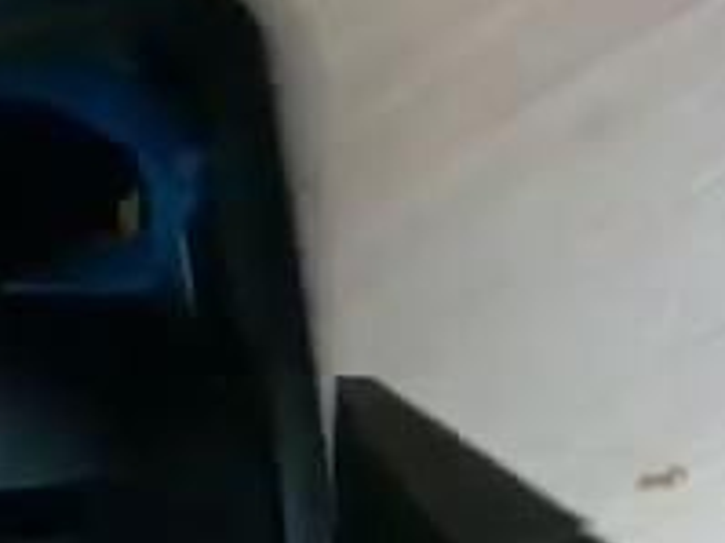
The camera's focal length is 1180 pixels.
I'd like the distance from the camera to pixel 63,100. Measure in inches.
5.0 in or so.
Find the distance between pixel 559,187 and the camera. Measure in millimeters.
Roughly 144 mm.
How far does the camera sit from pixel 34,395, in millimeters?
Roughly 121 mm from the viewpoint.
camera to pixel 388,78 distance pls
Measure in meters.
It's 0.136 m away.
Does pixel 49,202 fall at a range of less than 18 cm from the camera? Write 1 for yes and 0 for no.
1
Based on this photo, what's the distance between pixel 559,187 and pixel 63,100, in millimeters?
About 59 mm apart.
